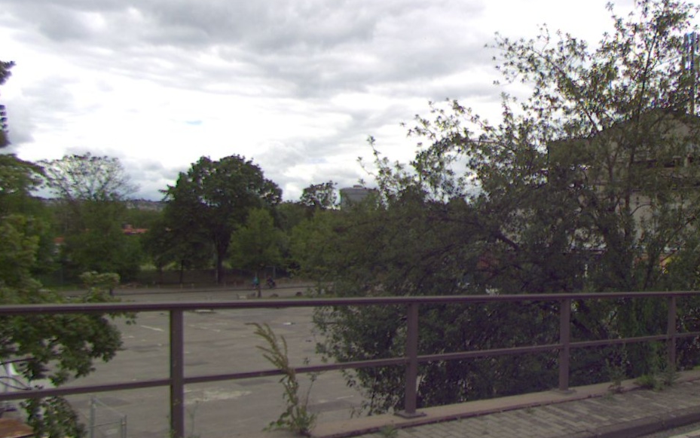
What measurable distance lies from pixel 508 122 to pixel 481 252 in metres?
3.10

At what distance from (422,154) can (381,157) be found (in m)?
1.56

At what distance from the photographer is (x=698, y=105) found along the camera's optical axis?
39.0 feet

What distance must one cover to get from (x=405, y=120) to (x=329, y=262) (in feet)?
9.29

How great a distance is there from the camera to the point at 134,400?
104 ft

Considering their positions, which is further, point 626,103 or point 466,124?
point 466,124

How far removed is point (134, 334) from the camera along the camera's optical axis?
54.5 metres

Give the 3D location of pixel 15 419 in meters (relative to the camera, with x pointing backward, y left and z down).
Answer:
(-27.39, 11.23, 6.63)

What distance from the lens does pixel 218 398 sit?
1249 inches

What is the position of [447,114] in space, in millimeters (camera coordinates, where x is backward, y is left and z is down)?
(-12411, -1630, -1662)

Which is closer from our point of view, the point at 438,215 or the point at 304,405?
the point at 438,215

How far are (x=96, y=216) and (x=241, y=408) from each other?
54684 mm

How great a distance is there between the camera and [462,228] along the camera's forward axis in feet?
35.3

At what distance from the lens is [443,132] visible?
12.2 metres

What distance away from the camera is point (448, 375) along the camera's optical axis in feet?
34.5

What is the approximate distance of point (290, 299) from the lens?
225 inches

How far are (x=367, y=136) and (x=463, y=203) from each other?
5.33ft

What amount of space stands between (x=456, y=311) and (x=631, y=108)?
4009 millimetres

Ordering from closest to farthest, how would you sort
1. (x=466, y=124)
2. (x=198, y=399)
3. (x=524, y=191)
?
(x=524, y=191) < (x=466, y=124) < (x=198, y=399)

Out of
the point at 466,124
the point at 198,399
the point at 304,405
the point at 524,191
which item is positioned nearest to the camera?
the point at 524,191

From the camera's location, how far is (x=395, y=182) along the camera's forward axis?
36.0 feet

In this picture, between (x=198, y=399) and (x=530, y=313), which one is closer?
(x=530, y=313)

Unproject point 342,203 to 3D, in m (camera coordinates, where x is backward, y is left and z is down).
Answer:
(-10.98, 0.07, -0.21)
